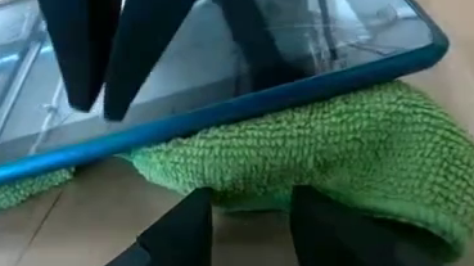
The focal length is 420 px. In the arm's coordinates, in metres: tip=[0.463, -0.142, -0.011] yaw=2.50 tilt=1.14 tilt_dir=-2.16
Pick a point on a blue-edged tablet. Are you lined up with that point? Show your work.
Blue-edged tablet: pixel (147, 116)
Going straight down, the gripper lands at: (256, 229)
Offset right in the picture ≈ -0.030 m
Offset up in the picture ≈ 0.027 m
Picture right, in the arm's axes = (cos(yaw), sin(yaw)) = (cos(2.50), sin(2.50)) = (-0.801, 0.598)
Picture up, in the arm's axes = (-sin(yaw), cos(yaw)) = (-0.598, -0.801)
Move = offset right × picture right + offset up × picture up = -0.030 × (-0.801, 0.598) + 0.027 × (-0.598, -0.801) = (0.008, -0.040) m
Target = tip + move = (0.463, -0.142) + (0.008, -0.040) = (0.471, -0.182) m
Distance to move = √(0.008² + (-0.040)²) = 0.041 m
Lined up (within 0.02 m)? 0.041 ≥ 0.02, so no
